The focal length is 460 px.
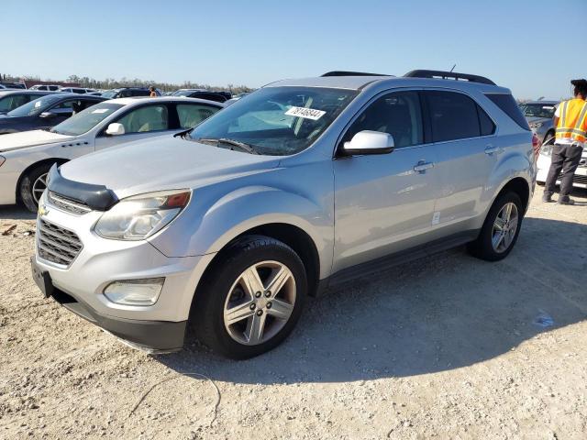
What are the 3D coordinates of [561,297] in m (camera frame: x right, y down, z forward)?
(2.42, 0.70, 4.16)

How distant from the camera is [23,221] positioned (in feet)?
18.8

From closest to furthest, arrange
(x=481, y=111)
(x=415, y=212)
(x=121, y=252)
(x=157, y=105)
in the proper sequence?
(x=121, y=252) < (x=415, y=212) < (x=481, y=111) < (x=157, y=105)

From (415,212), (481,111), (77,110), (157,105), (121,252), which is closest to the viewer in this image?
(121,252)

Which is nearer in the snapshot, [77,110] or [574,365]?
[574,365]

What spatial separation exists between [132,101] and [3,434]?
5.43 m

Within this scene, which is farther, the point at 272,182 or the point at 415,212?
the point at 415,212

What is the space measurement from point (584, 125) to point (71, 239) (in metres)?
7.57

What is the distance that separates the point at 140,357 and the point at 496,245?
12.1ft

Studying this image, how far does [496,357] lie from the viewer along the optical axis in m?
3.17

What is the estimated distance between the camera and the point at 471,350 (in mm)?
3229

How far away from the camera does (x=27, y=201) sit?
19.6ft

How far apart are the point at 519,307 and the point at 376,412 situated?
2023 mm

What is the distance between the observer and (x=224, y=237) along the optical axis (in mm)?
2596

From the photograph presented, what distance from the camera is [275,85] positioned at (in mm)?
4184

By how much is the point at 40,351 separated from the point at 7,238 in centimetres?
271

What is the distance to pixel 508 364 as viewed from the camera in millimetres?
3082

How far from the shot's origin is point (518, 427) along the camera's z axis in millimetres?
2510

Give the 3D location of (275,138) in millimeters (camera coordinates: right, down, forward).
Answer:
(-131, -592, 3365)

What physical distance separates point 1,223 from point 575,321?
246 inches

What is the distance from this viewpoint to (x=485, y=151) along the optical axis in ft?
14.1

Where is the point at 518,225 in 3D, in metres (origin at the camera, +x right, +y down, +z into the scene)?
(2.47, 0.07, 5.06)

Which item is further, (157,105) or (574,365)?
(157,105)
